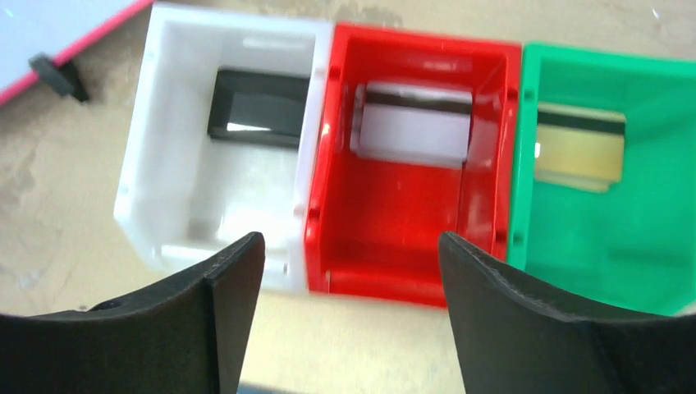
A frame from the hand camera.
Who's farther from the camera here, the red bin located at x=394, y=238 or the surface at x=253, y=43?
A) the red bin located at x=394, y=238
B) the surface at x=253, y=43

A)

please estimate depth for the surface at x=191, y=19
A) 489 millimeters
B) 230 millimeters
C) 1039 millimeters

B)

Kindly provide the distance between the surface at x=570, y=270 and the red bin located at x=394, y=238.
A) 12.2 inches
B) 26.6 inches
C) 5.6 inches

C)

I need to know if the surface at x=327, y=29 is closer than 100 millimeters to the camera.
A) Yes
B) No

B)

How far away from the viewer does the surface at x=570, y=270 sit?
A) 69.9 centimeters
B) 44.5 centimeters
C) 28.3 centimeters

C)

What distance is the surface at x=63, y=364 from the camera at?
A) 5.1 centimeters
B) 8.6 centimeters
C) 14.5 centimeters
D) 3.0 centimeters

A)

